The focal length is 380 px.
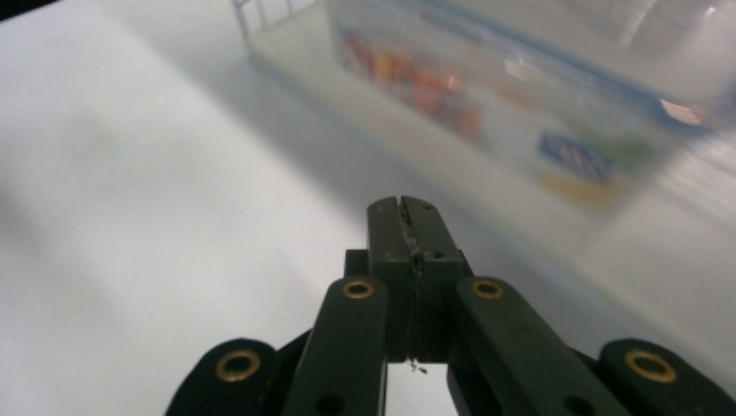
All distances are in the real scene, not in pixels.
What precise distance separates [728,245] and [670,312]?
47 millimetres

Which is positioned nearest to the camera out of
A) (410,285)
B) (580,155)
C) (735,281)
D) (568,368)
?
(568,368)

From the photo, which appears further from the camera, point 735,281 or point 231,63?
point 231,63

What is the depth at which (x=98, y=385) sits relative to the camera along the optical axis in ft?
0.511

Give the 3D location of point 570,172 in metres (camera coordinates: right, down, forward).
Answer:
(0.105, -0.019, 0.192)

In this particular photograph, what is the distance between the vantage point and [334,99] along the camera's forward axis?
231 millimetres

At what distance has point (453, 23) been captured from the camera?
0.889ft

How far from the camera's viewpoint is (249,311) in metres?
0.171

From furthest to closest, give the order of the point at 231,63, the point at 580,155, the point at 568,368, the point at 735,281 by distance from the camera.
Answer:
the point at 231,63 → the point at 580,155 → the point at 735,281 → the point at 568,368

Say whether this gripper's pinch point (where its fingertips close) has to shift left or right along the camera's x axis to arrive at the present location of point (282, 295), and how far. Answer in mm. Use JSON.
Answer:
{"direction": "left", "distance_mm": 48}

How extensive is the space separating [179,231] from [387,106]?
0.444 ft

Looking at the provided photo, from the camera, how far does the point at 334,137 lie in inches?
8.86

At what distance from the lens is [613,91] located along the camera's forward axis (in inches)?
8.89

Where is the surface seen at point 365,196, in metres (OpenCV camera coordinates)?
(-0.001, -0.007, 0.202)

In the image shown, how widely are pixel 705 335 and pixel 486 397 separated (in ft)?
0.455

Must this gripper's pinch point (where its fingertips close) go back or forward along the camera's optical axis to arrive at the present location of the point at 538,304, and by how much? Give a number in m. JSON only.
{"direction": "forward", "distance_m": 0.052}

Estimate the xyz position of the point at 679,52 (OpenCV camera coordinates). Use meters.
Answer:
(0.204, -0.102, 0.243)

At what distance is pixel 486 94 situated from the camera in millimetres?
228

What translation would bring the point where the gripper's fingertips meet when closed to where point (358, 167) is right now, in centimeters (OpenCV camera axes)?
(-1.4, -3.2, 10.1)

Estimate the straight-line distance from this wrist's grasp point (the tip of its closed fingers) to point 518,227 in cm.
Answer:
9.3

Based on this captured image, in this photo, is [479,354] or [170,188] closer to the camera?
[479,354]

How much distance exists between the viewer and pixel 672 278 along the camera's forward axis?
15.7 centimetres

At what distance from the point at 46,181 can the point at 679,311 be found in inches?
12.62

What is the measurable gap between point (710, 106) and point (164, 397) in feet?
1.041

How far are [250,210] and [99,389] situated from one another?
3.92 inches

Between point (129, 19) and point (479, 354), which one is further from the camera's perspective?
point (129, 19)

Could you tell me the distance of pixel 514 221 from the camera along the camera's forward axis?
181 millimetres
